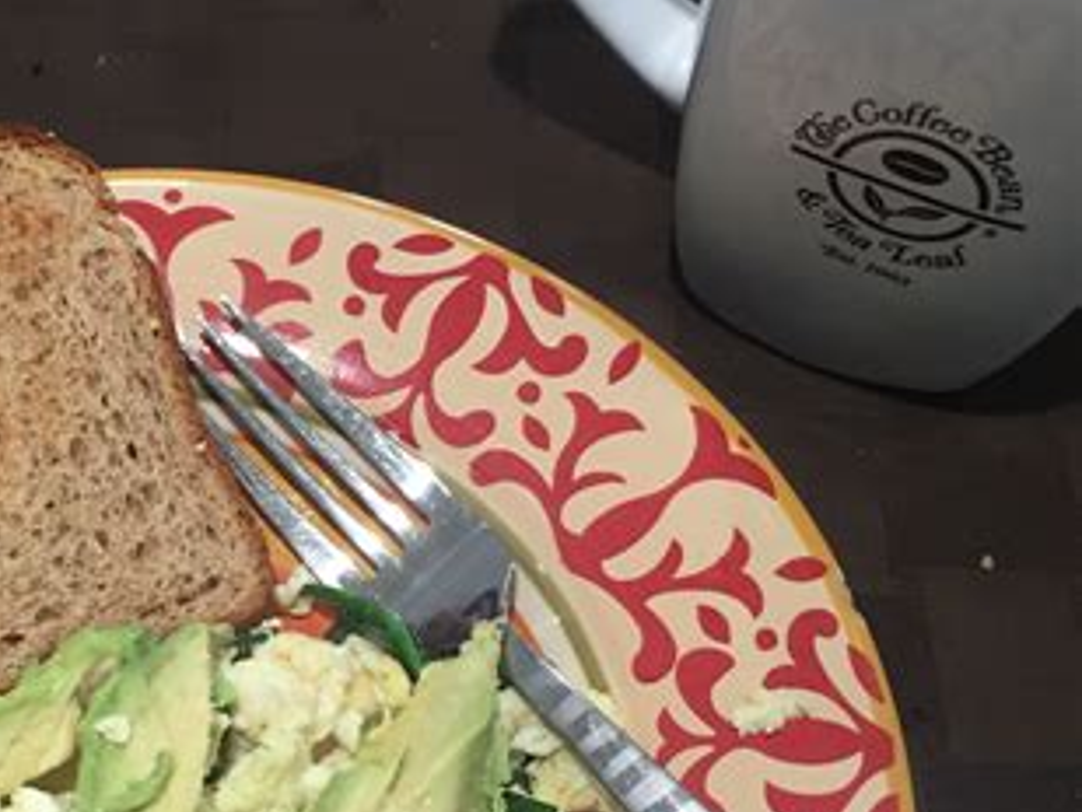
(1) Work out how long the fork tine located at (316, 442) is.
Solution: 5.2 centimetres.
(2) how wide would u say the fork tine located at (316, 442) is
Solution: 0.5 centimetres.
